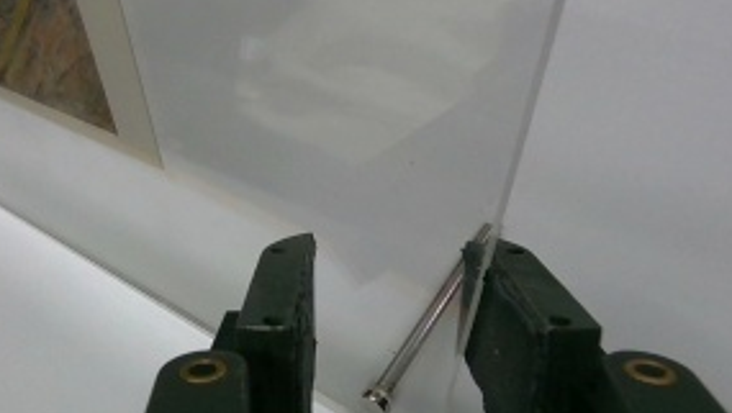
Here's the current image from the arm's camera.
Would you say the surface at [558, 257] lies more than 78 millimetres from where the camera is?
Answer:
Yep.
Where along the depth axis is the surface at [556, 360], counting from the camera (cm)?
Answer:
7.1 centimetres.
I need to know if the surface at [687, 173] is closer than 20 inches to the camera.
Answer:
Yep.
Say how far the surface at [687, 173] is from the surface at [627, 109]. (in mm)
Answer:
30 millimetres.
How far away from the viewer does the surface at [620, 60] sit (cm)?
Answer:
20.6 centimetres.
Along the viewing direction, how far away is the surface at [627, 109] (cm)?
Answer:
19.1 centimetres.
